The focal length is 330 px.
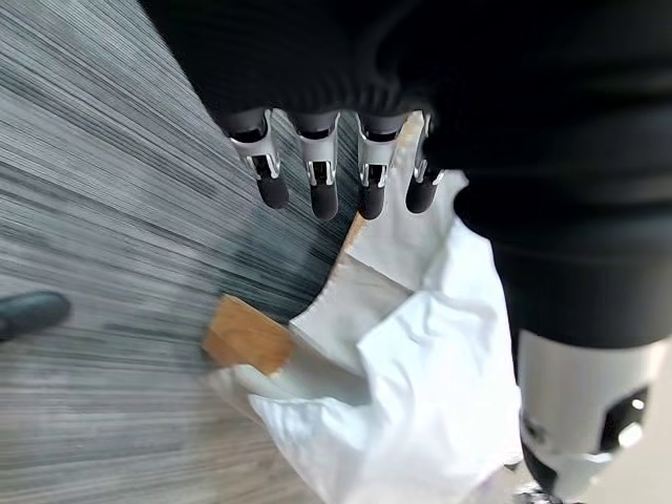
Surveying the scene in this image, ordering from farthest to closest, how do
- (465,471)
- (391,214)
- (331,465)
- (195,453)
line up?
(195,453), (391,214), (331,465), (465,471)

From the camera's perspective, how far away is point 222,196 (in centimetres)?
70.0

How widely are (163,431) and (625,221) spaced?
91.4 cm

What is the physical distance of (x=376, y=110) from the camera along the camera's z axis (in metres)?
0.069

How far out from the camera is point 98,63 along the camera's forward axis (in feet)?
1.647

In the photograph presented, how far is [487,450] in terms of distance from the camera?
0.407m

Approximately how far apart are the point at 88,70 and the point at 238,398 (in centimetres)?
60.5

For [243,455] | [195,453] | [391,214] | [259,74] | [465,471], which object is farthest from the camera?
[243,455]

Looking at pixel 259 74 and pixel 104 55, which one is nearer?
pixel 259 74

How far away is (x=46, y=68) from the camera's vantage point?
1.514 feet

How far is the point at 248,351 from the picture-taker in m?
0.696

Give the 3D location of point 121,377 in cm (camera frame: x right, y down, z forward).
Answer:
(-44.3, 21.2, 65.5)

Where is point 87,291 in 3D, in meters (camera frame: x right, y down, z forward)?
(-0.448, 0.035, 0.575)

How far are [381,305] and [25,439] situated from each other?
661 millimetres

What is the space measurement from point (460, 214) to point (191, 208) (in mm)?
689

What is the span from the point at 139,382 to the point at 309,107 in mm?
788

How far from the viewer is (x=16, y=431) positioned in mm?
551

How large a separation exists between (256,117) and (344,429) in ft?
1.492

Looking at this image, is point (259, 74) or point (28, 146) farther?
point (28, 146)

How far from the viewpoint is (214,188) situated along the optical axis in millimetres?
684

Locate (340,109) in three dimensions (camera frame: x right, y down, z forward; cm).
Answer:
(-0.1, -3.6, 7.3)

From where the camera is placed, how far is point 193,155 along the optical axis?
2.089 ft

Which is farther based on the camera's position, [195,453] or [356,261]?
[195,453]
